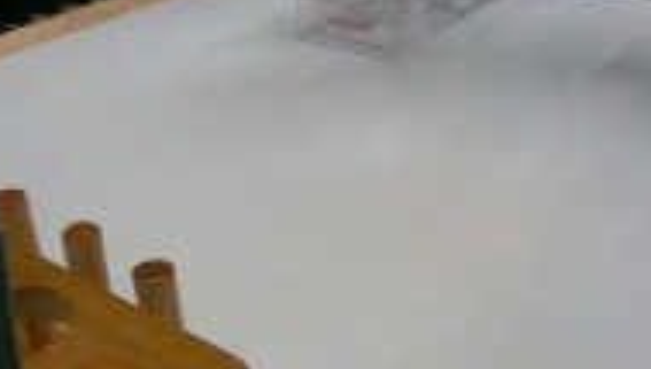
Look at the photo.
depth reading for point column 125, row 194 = 35 cm
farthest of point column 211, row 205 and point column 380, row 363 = Point column 211, row 205
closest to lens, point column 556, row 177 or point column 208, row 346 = Point column 208, row 346
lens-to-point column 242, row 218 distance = 33 cm
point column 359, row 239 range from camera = 32 cm
